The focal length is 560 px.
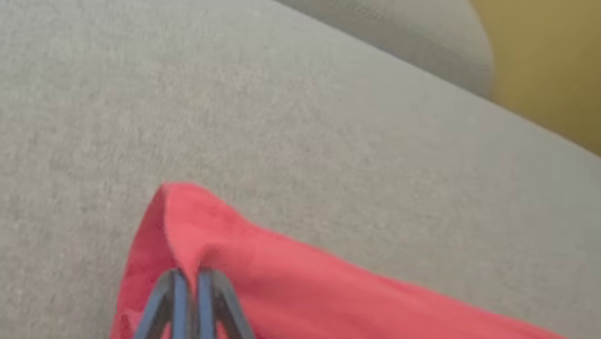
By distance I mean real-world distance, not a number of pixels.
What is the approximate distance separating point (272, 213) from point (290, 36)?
0.16 m

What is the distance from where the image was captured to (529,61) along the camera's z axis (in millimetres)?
771

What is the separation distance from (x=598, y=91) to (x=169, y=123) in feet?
2.10

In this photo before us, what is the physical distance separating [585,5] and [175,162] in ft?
2.20

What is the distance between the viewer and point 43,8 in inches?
8.95

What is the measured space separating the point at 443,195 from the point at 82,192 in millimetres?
194

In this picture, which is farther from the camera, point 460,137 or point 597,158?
point 597,158

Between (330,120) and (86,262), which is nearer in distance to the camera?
(86,262)

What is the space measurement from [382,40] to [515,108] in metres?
0.24

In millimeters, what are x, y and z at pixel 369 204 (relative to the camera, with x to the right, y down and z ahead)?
(30, 16, 260)

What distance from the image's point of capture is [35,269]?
0.475 feet

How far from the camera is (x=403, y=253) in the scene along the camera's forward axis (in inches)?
9.84

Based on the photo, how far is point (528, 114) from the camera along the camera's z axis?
0.77 m

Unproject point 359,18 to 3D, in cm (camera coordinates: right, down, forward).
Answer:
(5.6, -15.2, 60.8)

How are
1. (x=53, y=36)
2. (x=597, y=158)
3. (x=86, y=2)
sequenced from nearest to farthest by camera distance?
(x=53, y=36) → (x=86, y=2) → (x=597, y=158)

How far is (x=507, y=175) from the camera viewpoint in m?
0.37

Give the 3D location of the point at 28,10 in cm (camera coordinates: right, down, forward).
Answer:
(-11.1, -6.7, 22.0)

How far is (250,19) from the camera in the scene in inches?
13.07

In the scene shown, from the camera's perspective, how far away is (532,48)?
77.4cm

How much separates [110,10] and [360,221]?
148 millimetres

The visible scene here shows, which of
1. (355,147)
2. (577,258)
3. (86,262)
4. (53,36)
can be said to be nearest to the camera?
(86,262)

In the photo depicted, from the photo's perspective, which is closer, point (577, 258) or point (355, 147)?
point (355, 147)

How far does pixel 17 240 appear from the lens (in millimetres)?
147
